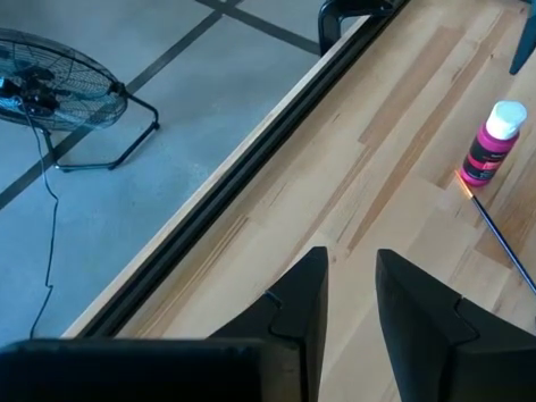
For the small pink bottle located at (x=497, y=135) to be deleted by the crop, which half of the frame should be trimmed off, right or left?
right
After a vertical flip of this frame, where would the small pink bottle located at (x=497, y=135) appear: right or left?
right
